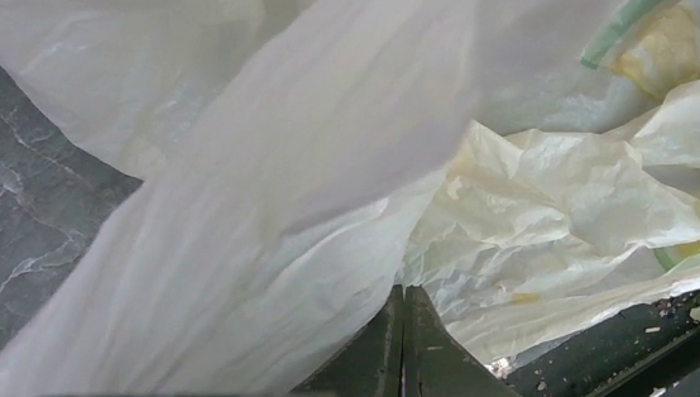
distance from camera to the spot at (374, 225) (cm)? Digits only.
12.4
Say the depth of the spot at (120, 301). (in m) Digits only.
0.123
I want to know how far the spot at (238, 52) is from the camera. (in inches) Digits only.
6.1
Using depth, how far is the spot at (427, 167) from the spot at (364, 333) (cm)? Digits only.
4.2
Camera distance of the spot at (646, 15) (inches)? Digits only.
6.9
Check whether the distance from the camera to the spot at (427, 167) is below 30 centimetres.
Yes.
